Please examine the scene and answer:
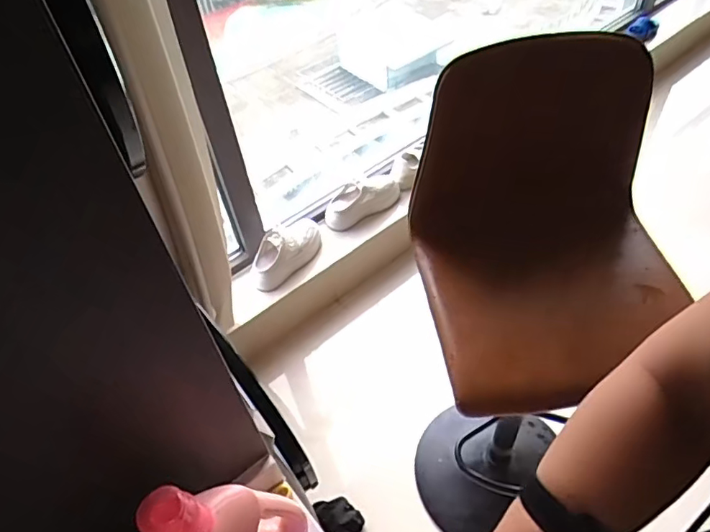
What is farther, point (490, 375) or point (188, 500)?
point (490, 375)

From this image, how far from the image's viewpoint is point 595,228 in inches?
36.32

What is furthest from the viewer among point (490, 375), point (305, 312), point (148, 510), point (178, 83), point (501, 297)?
point (305, 312)

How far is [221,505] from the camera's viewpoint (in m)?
0.438

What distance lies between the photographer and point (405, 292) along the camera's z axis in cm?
203.6

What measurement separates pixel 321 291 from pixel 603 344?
1.025 m

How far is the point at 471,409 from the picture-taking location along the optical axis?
728mm

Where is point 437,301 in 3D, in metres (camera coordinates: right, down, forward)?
(0.123, 0.053, 0.799)

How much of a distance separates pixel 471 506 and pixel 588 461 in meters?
1.061

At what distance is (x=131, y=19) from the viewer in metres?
0.796

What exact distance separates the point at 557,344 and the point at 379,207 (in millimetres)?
1082

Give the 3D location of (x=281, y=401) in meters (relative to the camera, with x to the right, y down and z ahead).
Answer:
(-0.278, 0.514, 2.044)

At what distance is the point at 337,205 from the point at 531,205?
86.2 centimetres

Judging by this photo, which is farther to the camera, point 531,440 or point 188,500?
point 531,440

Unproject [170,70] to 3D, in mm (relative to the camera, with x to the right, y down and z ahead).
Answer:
(-301, -319, 878)

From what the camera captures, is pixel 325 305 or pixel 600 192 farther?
pixel 325 305

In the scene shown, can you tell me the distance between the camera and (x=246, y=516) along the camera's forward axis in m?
0.451

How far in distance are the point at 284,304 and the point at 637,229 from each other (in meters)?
1.029

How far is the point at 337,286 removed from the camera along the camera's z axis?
1674 mm

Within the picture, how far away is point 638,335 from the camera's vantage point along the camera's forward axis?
2.405ft

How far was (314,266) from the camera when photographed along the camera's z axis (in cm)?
165.0

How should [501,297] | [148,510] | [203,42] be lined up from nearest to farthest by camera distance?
1. [148,510]
2. [501,297]
3. [203,42]

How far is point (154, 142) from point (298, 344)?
0.969 meters
